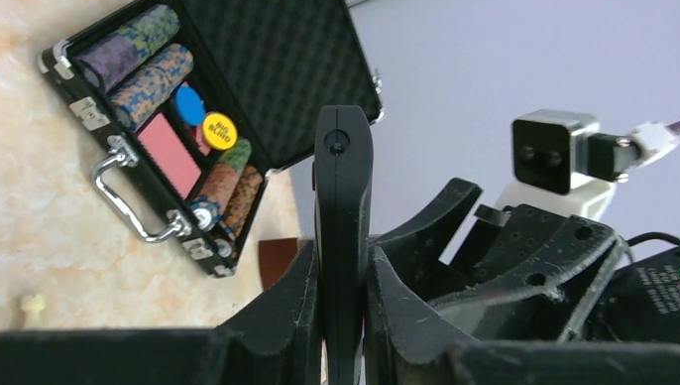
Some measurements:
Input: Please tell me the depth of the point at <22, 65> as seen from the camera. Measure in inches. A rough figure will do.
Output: 14 inches
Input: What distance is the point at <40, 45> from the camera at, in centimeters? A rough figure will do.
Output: 39 centimeters
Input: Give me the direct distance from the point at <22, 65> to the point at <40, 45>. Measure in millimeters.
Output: 33 millimeters
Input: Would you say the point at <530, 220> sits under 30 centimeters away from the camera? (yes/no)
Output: yes
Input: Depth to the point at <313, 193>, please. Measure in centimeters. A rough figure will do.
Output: 92 centimeters
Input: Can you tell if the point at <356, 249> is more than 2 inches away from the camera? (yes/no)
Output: yes
